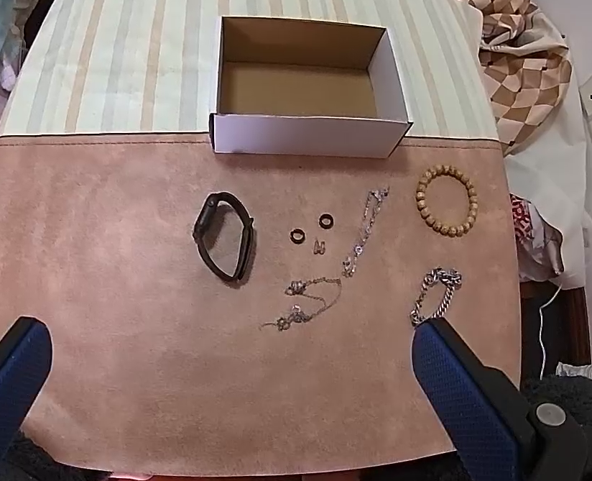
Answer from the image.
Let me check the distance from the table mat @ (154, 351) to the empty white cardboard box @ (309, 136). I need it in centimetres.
About 23.5 centimeters.

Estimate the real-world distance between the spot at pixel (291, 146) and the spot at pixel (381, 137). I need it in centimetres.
About 8.6 centimeters.

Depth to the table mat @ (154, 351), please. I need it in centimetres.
About 35.3 centimeters.

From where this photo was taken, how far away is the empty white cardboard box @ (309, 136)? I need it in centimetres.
About 39.4 centimeters.

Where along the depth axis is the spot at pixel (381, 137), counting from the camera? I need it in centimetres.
About 40.0 centimeters.

